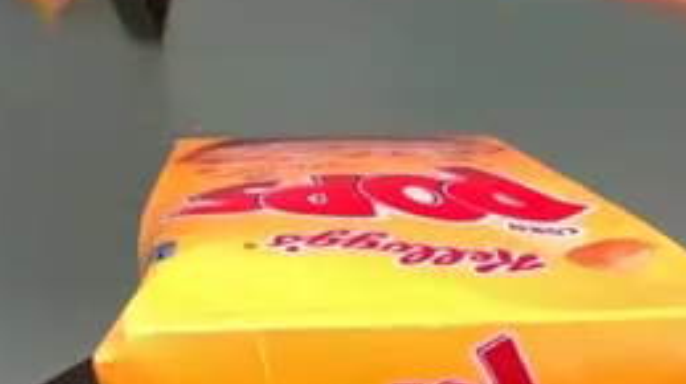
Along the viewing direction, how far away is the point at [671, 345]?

8.3 centimetres.

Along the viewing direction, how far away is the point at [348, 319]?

8.1 centimetres.

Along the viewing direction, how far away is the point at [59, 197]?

31.3 centimetres.

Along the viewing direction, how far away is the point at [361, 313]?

8.2 centimetres.

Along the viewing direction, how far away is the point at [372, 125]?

32.7 centimetres.

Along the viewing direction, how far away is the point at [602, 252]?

10.0 centimetres.

